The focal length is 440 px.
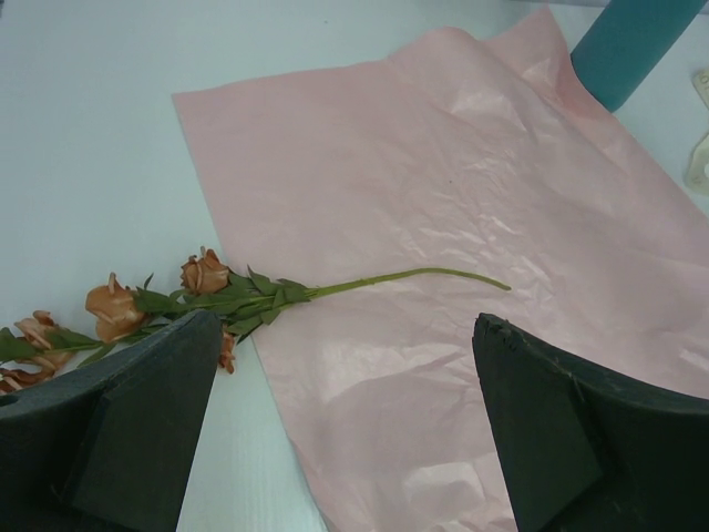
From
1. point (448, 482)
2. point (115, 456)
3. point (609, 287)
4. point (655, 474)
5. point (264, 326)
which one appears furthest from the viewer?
point (609, 287)

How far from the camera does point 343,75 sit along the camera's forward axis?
21.07 inches

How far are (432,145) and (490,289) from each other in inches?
7.25

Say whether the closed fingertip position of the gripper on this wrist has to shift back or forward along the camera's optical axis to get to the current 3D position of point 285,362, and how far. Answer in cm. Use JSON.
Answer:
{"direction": "forward", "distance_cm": 23.0}

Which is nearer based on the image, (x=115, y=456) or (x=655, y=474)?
(x=655, y=474)

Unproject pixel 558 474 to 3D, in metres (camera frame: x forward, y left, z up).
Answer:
(0.089, -0.042, -0.043)

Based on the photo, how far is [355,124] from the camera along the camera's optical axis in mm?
505

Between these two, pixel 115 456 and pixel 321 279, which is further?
pixel 321 279

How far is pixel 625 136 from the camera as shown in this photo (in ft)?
1.84

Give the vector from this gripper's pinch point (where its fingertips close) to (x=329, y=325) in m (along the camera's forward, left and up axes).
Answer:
(0.250, 0.021, -0.034)

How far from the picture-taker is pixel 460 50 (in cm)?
55.8

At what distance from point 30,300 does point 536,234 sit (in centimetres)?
49.7

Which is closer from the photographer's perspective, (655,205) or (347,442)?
(347,442)

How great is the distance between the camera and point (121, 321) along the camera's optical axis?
33.6cm

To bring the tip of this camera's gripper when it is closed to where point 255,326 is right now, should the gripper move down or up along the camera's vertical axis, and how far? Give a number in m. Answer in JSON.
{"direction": "down", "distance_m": 0.031}

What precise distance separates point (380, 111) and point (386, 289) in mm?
229

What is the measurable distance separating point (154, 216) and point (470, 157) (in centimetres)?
35.1

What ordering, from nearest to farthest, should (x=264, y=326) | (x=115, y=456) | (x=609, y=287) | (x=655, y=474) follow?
(x=655, y=474), (x=115, y=456), (x=264, y=326), (x=609, y=287)

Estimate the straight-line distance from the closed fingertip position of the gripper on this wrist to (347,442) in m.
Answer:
0.24

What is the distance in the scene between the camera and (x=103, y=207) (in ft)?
1.35

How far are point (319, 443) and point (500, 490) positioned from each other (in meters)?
0.15

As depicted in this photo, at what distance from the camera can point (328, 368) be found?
0.38 meters

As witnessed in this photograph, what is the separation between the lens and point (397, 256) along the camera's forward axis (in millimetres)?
442

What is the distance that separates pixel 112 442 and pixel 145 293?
0.29m

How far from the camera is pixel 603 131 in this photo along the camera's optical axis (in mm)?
559

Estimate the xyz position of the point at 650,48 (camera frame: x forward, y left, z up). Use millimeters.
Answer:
(497, -341, 255)

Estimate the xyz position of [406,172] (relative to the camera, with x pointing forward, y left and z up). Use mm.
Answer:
(488, -56, 108)
